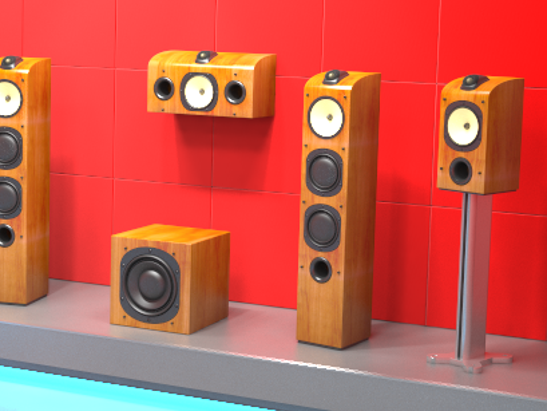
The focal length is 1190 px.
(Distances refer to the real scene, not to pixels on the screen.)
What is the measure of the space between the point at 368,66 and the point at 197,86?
721 millimetres

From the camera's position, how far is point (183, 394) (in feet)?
15.5

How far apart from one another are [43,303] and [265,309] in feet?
3.12

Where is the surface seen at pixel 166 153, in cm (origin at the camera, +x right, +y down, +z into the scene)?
(-48, -23, 530)

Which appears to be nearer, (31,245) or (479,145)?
(479,145)

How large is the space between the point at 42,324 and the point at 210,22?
58.0 inches

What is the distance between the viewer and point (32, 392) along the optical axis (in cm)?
470

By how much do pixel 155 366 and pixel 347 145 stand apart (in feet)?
3.63

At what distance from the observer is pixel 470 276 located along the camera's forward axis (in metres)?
4.28

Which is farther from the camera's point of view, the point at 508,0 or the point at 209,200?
the point at 209,200

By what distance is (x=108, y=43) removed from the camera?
5.36m

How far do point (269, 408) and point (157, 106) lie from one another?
137 centimetres

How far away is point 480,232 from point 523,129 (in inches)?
22.9

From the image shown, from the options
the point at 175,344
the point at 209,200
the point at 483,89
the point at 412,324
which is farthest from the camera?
the point at 209,200

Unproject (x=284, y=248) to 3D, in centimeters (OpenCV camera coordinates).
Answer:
(5, 18, 512)

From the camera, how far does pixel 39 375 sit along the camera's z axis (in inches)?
194

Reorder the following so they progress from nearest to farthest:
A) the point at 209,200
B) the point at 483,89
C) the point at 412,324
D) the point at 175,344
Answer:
the point at 483,89 < the point at 175,344 < the point at 412,324 < the point at 209,200

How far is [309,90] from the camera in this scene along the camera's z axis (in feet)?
14.6

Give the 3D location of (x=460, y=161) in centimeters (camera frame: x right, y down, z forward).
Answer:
(67, -16, 420)

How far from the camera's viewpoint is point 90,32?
5.39 metres

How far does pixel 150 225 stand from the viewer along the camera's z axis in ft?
16.4

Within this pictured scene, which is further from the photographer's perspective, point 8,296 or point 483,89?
point 8,296

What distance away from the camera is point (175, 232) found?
15.9 feet
